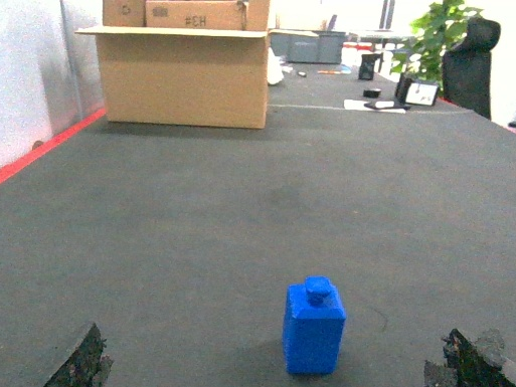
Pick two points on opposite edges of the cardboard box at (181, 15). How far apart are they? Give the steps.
Physical size ≈ 25.9 cm
Edges: (146, 15), (245, 15)
Size in the image = 245 − 146 = 99 px
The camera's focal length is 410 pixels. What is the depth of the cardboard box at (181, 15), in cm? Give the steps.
Depth = focal length × physical size ÷ size in the image = 410 × 25.9 ÷ 99 = 107.3 cm
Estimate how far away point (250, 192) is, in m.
0.752
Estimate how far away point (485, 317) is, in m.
0.455
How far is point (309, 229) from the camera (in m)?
0.629
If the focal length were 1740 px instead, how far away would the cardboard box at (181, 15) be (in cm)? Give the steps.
Depth = focal length × physical size ÷ size in the image = 1740 × 25.9 ÷ 99 = 455.2 cm
